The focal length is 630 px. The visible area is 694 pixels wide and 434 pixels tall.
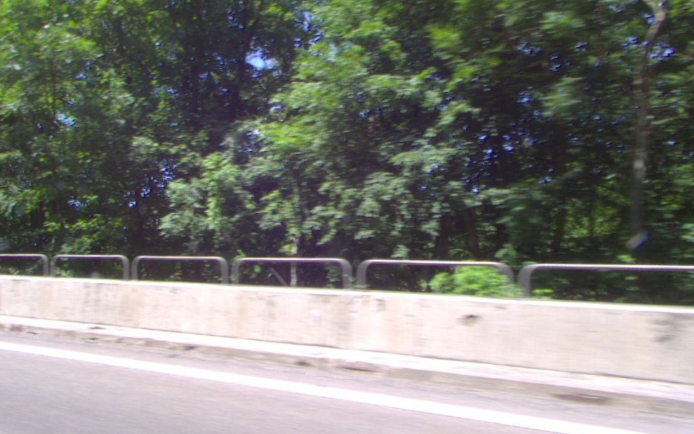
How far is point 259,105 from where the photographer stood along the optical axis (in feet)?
59.6

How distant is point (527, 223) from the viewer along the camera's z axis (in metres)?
11.6

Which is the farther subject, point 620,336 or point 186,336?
point 186,336

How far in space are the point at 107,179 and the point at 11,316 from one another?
25.3 ft

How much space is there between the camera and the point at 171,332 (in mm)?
9245

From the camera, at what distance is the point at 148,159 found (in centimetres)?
1656

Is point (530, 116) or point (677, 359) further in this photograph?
point (530, 116)

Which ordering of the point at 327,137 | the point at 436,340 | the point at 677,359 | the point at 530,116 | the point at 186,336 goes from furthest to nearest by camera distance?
1. the point at 530,116
2. the point at 327,137
3. the point at 186,336
4. the point at 436,340
5. the point at 677,359

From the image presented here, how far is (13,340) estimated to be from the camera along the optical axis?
915 centimetres

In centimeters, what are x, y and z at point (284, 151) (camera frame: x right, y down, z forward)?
(-140, -139, 1395)

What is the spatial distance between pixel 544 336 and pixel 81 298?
7.42 metres

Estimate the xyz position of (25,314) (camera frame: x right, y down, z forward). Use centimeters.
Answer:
(-583, 168, 1095)

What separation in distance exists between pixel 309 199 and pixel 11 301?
731cm

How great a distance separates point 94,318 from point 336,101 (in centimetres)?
773

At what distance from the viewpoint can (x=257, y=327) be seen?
8665 millimetres

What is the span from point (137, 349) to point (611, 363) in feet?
19.5

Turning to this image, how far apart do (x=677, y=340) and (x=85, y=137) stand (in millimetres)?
14082

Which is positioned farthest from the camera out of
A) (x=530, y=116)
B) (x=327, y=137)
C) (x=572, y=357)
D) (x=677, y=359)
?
(x=530, y=116)

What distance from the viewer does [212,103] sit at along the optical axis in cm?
1792

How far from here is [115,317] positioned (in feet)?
32.7

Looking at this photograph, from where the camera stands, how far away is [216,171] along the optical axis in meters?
16.8

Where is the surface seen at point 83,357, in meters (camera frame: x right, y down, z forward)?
(-3.47, 1.77, 8.00)

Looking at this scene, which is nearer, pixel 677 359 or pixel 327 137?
pixel 677 359
